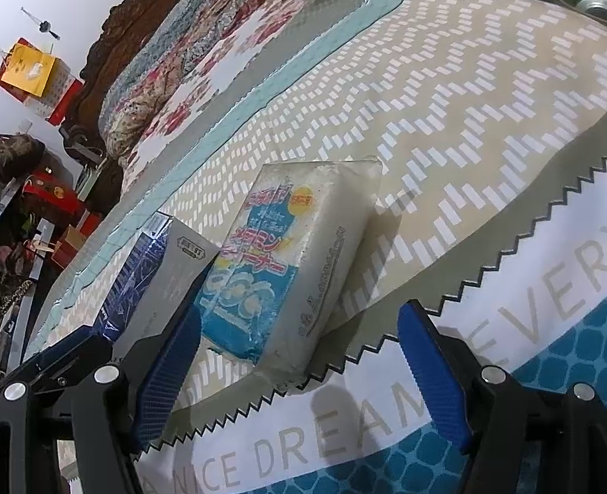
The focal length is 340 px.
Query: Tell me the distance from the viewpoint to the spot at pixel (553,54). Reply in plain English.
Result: The spot at pixel (553,54) appears at a camera distance of 13.8 centimetres.
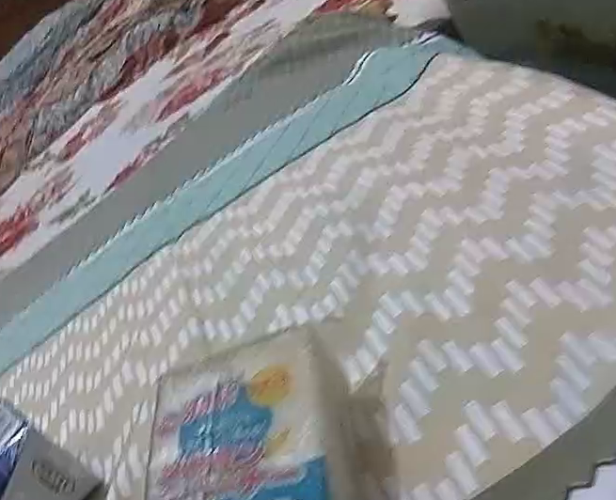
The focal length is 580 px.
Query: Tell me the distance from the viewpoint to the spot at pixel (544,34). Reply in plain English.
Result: The spot at pixel (544,34) appears at a camera distance of 50.6 centimetres.
